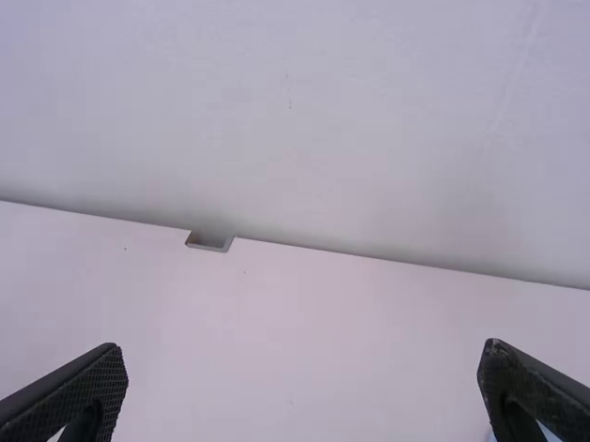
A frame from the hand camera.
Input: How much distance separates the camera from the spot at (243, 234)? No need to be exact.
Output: 553mm
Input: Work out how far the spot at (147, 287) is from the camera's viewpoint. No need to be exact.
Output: 469mm
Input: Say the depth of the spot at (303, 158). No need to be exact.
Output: 438mm
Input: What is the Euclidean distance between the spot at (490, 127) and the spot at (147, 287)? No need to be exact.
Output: 434mm
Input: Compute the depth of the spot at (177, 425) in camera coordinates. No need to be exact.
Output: 350mm
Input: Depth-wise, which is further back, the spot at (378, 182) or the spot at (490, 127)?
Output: The spot at (378, 182)
